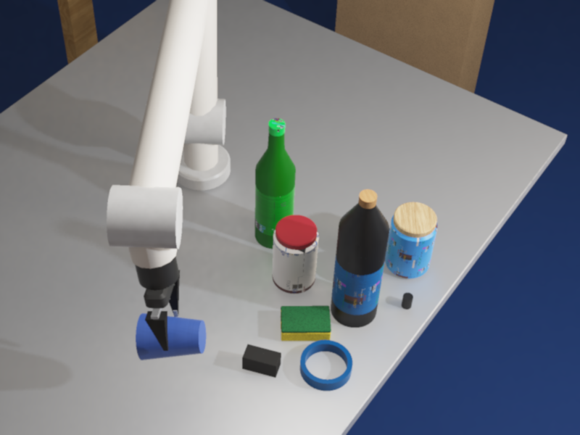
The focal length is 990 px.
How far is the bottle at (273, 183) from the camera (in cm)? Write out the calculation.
Actual size ≈ 7.3 cm
Edge pixels: (255, 183), (294, 183)
Size in pixels = 294 - 255 = 39 px
Distance = focal length × actual size / size in pixels = 990 × 7.3 / 39 = 185.3 cm
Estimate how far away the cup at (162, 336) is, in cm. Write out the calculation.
Actual size ≈ 11.3 cm
Edge pixels: (135, 336), (205, 336)
Size in pixels = 205 - 135 = 70 px
Distance = focal length × actual size / size in pixels = 990 × 11.3 / 70 = 159.8 cm
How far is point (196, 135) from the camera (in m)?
1.983
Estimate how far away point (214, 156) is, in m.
2.061
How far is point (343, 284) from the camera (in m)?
1.777
